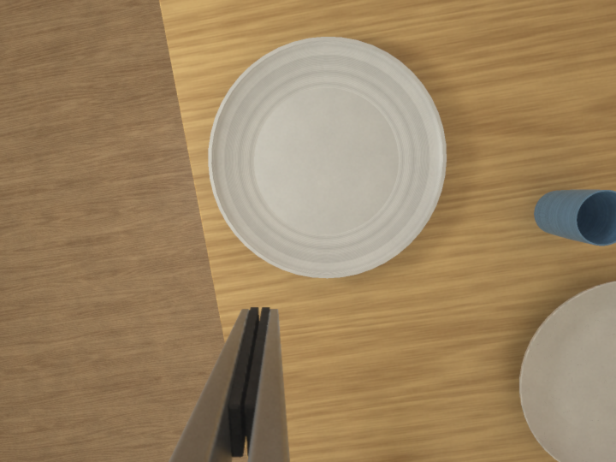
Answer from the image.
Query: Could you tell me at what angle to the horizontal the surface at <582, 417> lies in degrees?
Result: 0
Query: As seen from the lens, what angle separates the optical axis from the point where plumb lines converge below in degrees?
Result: 7
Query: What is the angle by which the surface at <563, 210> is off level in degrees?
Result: 89
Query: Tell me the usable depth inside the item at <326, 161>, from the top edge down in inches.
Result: 0.8
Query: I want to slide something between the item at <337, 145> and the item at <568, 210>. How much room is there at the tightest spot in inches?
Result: 4.5
